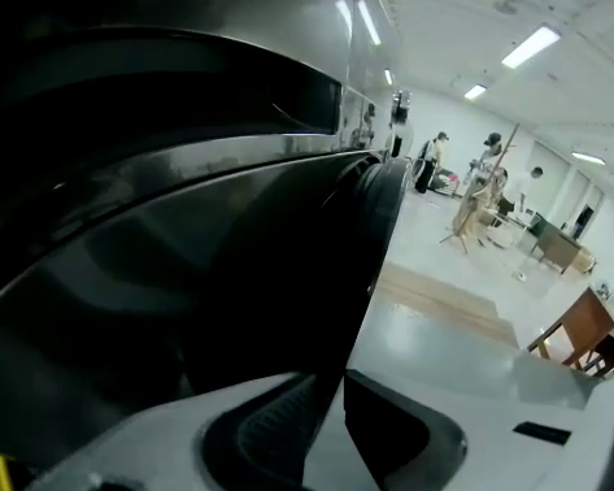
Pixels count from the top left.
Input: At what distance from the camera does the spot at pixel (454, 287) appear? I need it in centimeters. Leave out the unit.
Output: 134.7
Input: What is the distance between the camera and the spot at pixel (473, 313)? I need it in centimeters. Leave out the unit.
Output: 106.7
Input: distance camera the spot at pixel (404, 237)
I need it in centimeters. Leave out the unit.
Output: 218.5
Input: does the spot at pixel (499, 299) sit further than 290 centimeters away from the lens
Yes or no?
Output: No.
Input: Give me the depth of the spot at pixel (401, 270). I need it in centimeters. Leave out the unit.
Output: 152.1
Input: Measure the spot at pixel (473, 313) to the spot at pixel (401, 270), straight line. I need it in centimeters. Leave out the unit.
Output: 65.8
